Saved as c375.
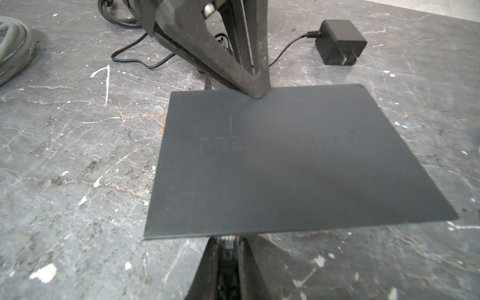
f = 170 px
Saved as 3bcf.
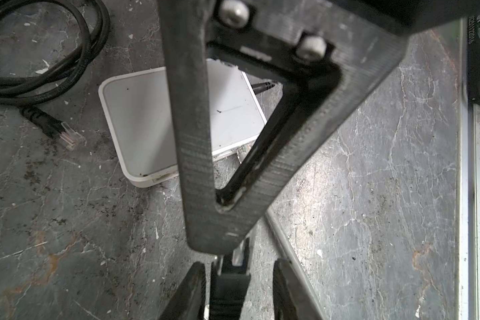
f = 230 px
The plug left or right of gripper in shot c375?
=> Right
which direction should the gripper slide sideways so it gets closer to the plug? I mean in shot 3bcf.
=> Left
